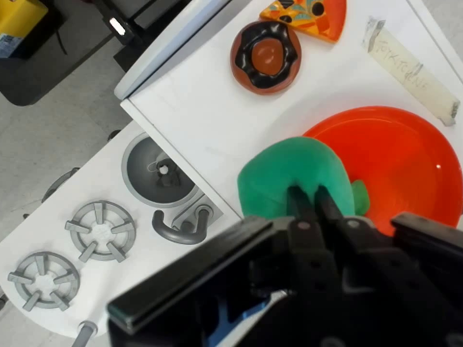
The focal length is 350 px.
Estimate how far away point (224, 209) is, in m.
0.341
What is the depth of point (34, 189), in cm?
114.7
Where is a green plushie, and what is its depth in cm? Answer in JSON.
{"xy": [285, 166], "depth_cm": 17.4}
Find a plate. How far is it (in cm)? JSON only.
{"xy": [416, 164], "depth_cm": 33.7}
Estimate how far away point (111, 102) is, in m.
1.101
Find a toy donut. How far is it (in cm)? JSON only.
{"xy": [265, 58], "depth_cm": 28.7}
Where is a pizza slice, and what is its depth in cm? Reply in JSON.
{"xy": [314, 17], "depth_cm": 28.7}
